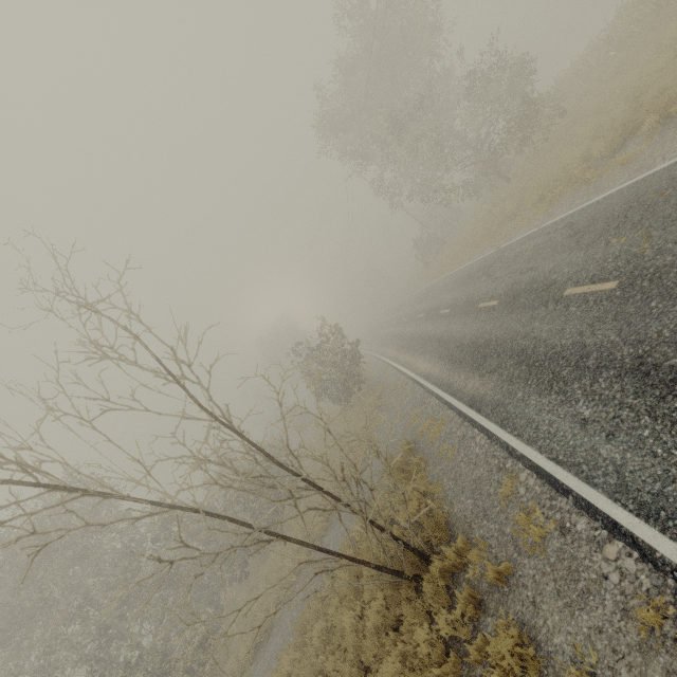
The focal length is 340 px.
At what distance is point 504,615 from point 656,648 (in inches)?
76.1

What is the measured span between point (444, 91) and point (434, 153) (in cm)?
589

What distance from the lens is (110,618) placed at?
13.3 m

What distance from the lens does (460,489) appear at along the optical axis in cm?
749

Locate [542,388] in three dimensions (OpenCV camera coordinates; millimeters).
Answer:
(4042, 997, 6719)

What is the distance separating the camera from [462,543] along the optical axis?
242 inches

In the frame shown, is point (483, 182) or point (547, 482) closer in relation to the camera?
point (547, 482)

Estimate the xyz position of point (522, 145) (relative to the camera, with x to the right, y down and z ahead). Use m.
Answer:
(10.23, -10.76, 18.86)

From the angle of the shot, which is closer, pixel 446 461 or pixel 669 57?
pixel 446 461

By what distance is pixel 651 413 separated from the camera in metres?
4.43

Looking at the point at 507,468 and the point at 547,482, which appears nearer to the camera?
the point at 547,482

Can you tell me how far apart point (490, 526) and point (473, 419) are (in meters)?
2.90

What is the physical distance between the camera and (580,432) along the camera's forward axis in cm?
529

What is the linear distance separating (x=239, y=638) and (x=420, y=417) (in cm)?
1215

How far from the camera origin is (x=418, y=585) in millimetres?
6504

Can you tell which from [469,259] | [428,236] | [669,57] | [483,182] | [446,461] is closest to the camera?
[446,461]

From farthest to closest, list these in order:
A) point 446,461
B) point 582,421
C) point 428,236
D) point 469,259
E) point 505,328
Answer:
point 428,236 > point 469,259 > point 505,328 > point 446,461 > point 582,421

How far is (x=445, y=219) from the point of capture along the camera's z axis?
3128 cm

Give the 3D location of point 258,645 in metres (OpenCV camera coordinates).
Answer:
(-3.12, 12.01, 13.23)

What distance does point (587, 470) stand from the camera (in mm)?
4812

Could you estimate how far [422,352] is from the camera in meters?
16.4

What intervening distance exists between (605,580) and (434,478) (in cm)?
493
